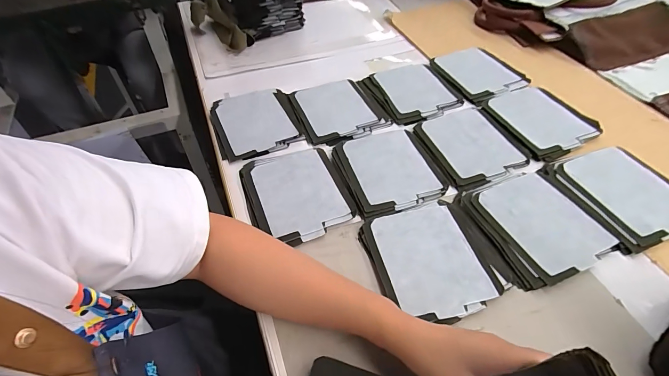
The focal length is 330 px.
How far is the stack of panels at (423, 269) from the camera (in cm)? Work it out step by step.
Edges: (414, 207), (459, 318)
Actual span ≈ 14.3 cm
Span in pixels = √((459 - 414)² + (318 - 207)²) = 120 px
Distance from the camera = focal length · actual span / span in pixels = 330 · 14.3 / 120 = 39.3 cm
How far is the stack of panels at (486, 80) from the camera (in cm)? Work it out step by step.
Edges: (430, 59), (529, 82)
Actual span ≈ 19.4 cm
Span in pixels = √((529 - 430)² + (82 - 59)²) = 102 px
Distance from the camera = focal length · actual span / span in pixels = 330 · 19.4 / 102 = 62.8 cm
